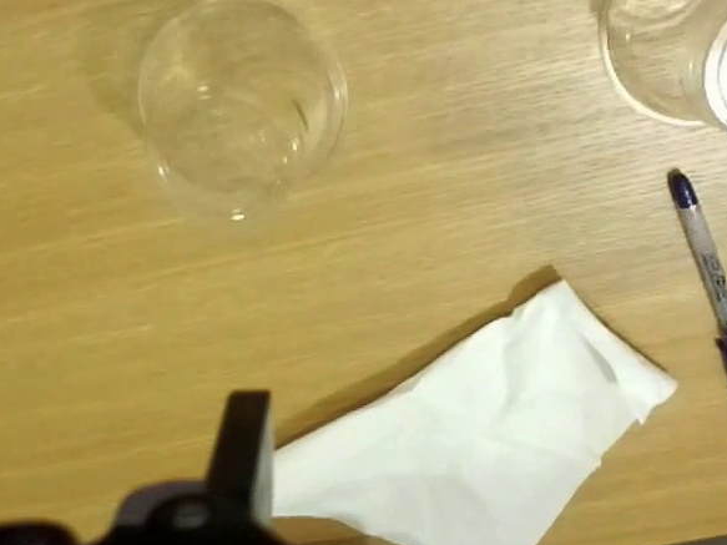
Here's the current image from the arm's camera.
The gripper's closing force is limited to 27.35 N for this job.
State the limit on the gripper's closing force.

27.35 N

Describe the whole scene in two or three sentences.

A light wooden surface is seen from above, with a clear round container at the upper left and another clear container partly cut off at the upper right. A pen with a dark blue or purple end lies at the right edge, and a crumpled white cloth or paper napkin lies at the lower middle. Part of a dark gripper shows at the lower left.

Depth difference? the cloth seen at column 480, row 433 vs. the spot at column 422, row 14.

~3.6 inches

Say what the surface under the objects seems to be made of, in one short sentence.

It seems to be made of light brown wood or a wood-look laminate.

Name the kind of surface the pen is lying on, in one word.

Table

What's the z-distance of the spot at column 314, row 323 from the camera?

~18.2 inches

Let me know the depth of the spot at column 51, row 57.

~15.6 inches

